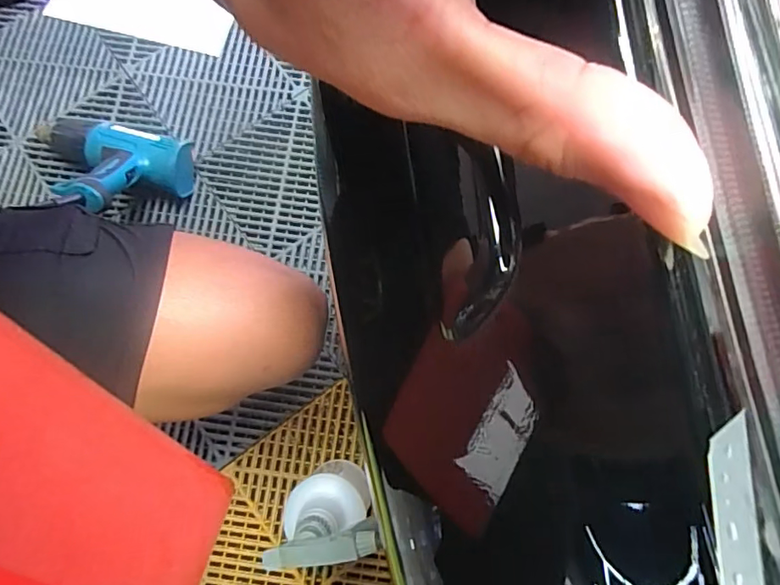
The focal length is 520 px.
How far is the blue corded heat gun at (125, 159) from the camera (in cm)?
71.4
